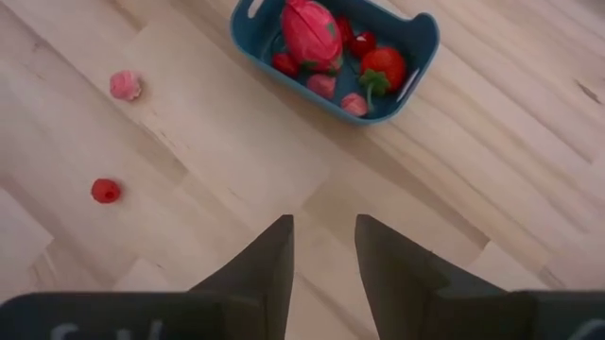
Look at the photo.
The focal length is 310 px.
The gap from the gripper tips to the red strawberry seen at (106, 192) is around 0.26 m.
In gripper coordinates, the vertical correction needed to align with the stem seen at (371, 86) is 0.03 m up.
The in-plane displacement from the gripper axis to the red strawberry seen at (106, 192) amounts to 0.19 m to the left and 0.06 m down.
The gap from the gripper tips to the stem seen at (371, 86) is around 0.20 m.
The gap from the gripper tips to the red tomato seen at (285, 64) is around 0.22 m.
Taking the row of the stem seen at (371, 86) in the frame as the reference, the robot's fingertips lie below it.
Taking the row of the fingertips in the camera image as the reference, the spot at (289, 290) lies below it.
